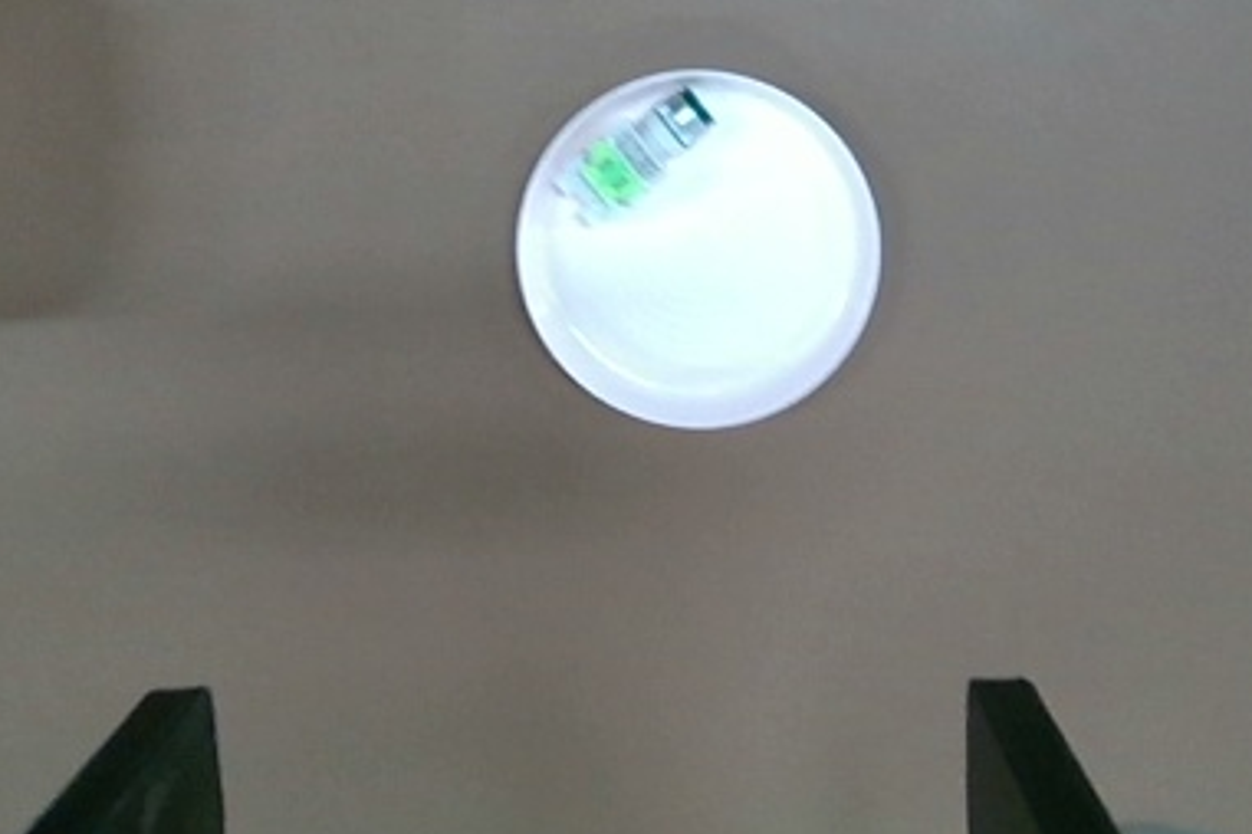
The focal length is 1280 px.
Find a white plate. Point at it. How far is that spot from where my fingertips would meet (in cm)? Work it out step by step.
Where the fingertips would meet: at (593, 707), depth: about 16.4 cm
White plate: at (704, 307), depth: about 66.8 cm
Ahead = object depth - fingertip depth = 66.8 - 16.4 = 50.4 cm
Right of the fingertips: about 2.5 cm
Down from the fingertips: about -2.7 cm
Total distance = sqrt(ahead^2 + right^2 + down^2) = sqrt(50.4^2 + 2.5^2 + (-2.7)^2) = 50.5 cm
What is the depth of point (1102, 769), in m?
0.705
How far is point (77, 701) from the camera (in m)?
0.712
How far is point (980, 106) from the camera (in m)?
0.654
